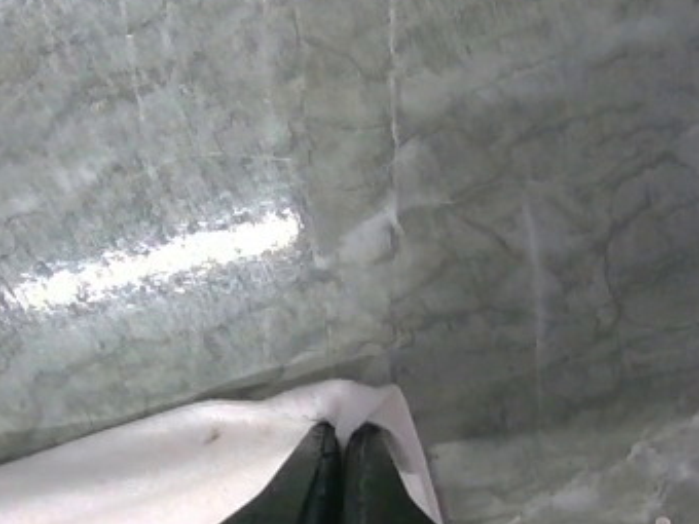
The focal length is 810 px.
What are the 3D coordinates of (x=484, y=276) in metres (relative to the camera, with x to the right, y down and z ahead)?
(0.022, 0.003, 0.133)

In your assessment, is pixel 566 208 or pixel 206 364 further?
pixel 206 364

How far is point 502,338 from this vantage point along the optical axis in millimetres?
138

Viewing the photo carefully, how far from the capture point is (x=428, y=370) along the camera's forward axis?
0.468ft

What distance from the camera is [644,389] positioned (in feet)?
0.455

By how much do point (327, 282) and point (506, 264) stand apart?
30 millimetres

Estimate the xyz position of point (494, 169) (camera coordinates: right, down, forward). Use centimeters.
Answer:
(2.2, -1.4, 12.5)

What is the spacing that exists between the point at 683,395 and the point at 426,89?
70mm

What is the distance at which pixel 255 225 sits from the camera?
0.134 metres

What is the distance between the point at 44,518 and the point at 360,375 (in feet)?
0.252

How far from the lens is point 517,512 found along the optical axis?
155 mm

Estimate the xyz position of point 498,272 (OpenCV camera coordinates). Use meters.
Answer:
(0.024, 0.002, 0.132)

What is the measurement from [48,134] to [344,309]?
0.055 meters

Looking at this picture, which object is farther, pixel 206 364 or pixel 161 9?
pixel 206 364

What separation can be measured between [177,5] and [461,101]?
4.3 centimetres

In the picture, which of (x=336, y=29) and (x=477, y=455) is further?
(x=477, y=455)

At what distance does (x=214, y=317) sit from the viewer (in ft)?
0.469

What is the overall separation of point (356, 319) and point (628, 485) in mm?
62

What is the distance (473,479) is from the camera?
152 millimetres

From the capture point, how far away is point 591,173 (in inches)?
4.85

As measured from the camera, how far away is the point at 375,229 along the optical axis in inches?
5.19
